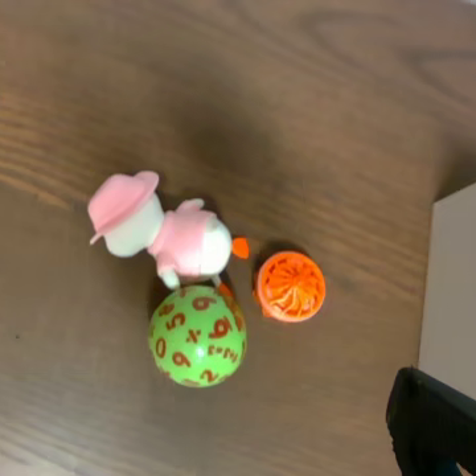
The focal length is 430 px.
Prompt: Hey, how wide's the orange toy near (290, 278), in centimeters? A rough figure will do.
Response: 5 centimeters.

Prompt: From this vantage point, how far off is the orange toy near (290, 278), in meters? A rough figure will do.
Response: 0.32 meters.

